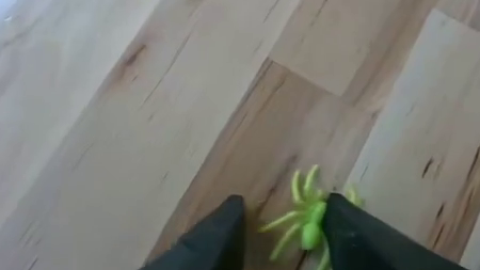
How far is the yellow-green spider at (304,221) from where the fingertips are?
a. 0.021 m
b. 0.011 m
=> a. 0.021 m
